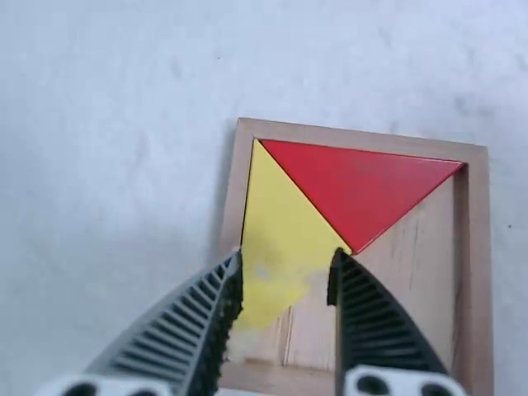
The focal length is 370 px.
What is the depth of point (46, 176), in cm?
18.0
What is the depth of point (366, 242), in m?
0.169
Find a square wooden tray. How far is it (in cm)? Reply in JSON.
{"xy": [474, 248], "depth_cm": 17.2}
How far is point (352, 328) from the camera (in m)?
0.093
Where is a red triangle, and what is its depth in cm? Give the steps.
Position in the image: (355, 186)
Edges: (351, 247), (362, 150)
Span in pixels = sqrt((362 - 351)**2 + (247 - 150)**2) = 98 px
Real span ~ 4.7 cm
Depth = focal length * real span / span in pixels = 370 * 4.7 / 98 = 17.7 cm
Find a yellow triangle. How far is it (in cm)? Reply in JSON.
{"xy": [280, 218], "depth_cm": 17.1}
